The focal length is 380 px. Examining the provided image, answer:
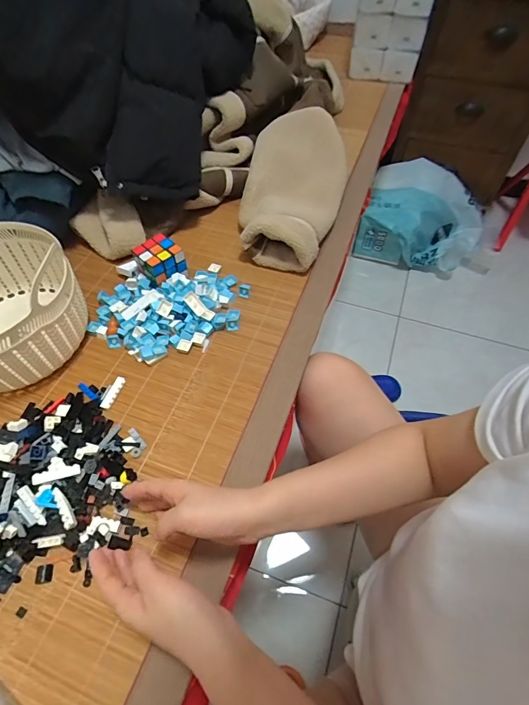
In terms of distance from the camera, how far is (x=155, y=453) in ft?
1.544

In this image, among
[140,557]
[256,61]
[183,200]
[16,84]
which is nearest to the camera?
[140,557]

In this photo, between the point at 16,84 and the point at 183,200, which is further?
the point at 183,200

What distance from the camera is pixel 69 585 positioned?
38.9 cm

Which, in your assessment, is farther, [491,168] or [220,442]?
[491,168]

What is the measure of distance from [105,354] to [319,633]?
675 mm

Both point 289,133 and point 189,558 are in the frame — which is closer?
point 189,558

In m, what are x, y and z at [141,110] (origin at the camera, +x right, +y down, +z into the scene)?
(-0.203, -0.399, 0.623)

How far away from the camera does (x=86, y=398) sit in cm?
50.9

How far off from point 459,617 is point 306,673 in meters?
0.615

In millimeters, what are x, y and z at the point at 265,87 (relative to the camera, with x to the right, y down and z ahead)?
(3, -594, 848)

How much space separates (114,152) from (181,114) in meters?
0.148

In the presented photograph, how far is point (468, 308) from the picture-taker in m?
1.231

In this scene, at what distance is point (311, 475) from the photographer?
0.368m

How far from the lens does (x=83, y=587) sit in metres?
0.388

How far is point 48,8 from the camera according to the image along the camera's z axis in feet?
1.657

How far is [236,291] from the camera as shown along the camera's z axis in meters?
0.621

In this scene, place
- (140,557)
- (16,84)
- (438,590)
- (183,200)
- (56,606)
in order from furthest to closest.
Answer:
1. (183,200)
2. (16,84)
3. (56,606)
4. (140,557)
5. (438,590)

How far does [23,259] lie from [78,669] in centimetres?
53.4

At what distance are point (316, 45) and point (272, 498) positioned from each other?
143.5 centimetres

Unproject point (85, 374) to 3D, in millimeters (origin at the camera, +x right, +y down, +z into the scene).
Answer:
(-253, 31, 536)

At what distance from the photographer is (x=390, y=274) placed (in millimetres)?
1323

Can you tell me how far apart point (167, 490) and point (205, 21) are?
800 mm
